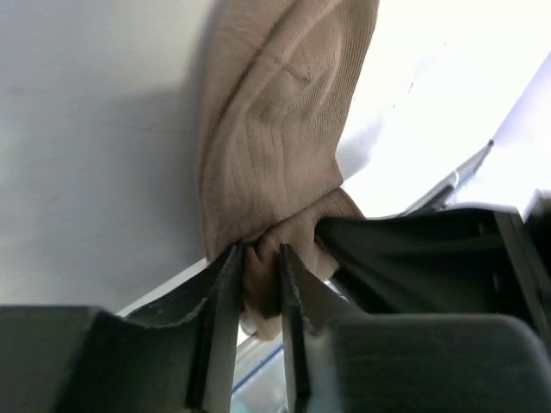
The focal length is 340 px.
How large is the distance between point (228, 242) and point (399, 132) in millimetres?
157

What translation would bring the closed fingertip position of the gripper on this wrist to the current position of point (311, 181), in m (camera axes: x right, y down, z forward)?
(0.023, -0.030, 0.007)

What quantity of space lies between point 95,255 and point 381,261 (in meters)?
0.109

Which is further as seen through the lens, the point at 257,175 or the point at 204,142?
the point at 257,175

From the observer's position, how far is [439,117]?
0.919 ft

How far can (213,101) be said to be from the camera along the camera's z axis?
0.318 feet

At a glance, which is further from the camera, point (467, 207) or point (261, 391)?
point (261, 391)

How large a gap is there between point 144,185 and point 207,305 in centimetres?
4.2

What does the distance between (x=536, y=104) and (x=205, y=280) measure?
68.3 centimetres

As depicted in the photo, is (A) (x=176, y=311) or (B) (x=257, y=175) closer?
(A) (x=176, y=311)

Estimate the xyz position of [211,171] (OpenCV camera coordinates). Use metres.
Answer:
(-0.021, -0.012, 0.111)

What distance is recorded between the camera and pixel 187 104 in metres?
0.096

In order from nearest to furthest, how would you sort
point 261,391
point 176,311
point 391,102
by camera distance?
point 176,311
point 391,102
point 261,391

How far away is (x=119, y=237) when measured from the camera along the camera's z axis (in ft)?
0.351

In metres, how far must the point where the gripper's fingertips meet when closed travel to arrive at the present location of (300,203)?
0.029

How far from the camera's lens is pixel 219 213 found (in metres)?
0.124

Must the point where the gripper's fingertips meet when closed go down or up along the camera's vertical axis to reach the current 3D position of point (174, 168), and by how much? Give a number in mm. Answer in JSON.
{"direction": "up", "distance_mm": 30}

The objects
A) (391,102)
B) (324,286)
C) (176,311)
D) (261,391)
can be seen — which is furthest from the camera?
(261,391)

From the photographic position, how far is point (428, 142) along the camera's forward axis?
30.3 cm

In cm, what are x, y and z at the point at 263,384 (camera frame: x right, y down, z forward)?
(-1.3, 20.5, 39.1)

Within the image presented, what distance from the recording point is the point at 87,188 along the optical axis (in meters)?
0.089

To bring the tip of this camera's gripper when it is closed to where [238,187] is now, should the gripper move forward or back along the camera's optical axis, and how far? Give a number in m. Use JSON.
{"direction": "back", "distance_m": 0.025}

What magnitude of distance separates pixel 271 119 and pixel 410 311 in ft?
0.292

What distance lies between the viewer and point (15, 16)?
59mm

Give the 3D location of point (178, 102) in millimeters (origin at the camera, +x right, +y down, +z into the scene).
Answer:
(-27, -29, 93)

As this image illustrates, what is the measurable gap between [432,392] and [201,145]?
0.297 feet

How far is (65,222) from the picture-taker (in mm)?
90
